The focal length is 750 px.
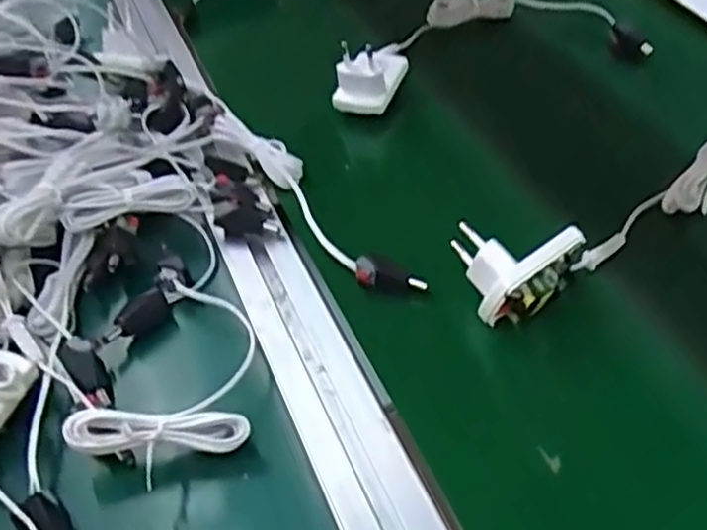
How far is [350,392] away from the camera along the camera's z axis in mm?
368

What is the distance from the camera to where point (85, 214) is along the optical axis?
0.43 meters

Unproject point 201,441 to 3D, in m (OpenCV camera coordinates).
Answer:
(-0.067, 0.078, 0.334)

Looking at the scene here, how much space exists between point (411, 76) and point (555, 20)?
14.4 cm

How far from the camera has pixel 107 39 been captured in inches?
23.06

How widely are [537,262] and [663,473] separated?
0.14 m

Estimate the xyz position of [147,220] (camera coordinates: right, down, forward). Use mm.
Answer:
(-122, -26, 447)

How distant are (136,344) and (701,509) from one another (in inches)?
12.61

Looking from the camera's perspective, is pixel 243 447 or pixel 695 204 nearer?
pixel 243 447

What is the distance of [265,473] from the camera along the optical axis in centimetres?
34.1

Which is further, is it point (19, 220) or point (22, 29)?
point (22, 29)

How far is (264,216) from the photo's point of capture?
45.8 centimetres

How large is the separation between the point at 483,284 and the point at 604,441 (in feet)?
0.38

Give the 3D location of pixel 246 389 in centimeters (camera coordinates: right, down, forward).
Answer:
(-5.0, 5.9, 35.6)

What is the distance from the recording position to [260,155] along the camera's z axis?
1.630 feet

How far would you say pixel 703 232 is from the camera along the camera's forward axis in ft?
1.43

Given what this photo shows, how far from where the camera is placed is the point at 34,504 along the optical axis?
313mm

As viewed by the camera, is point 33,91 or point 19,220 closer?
point 19,220

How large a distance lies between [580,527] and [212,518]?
0.661ft

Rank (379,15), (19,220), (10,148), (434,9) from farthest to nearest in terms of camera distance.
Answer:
(379,15), (434,9), (10,148), (19,220)

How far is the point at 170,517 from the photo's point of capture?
13.45 inches

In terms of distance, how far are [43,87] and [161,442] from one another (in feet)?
0.88

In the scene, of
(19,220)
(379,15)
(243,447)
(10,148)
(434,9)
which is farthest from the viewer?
(379,15)
